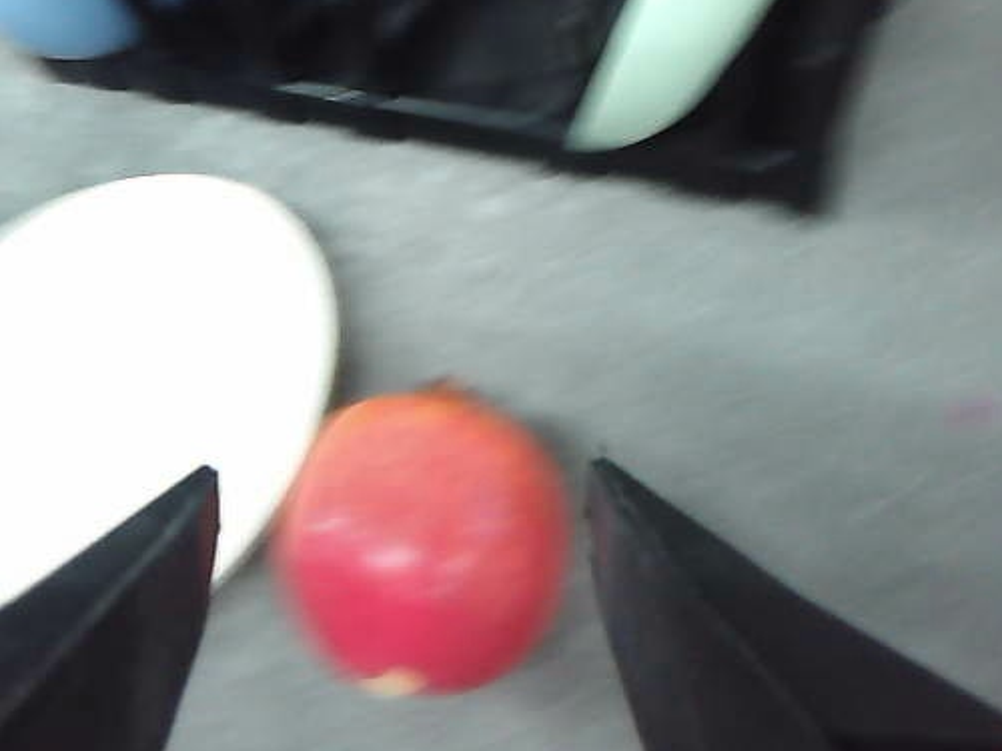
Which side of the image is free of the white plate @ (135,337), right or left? right
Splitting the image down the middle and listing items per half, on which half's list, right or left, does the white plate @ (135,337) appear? left
